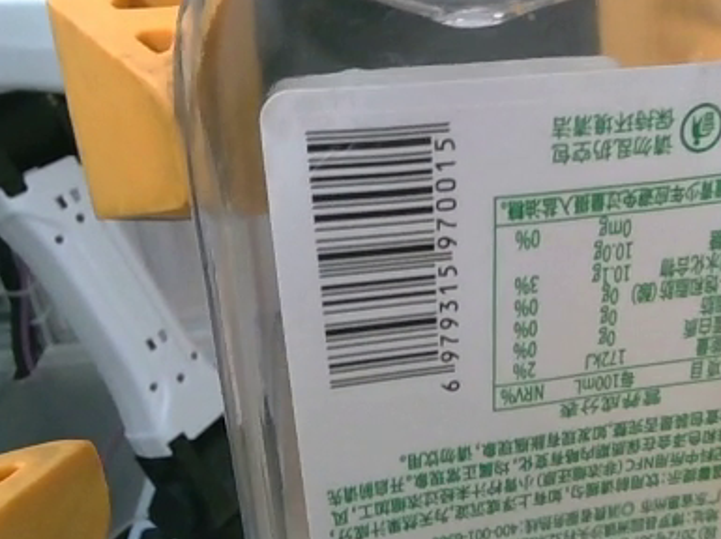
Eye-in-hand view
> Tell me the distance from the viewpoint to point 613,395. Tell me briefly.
Maybe 8.2 centimetres.
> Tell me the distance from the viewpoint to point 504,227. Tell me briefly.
Maybe 7.1 centimetres.
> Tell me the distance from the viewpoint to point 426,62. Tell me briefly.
Maybe 6.7 centimetres.
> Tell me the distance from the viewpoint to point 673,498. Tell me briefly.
Maybe 8.9 centimetres.
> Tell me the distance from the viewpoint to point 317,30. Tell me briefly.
Maybe 6.7 centimetres.
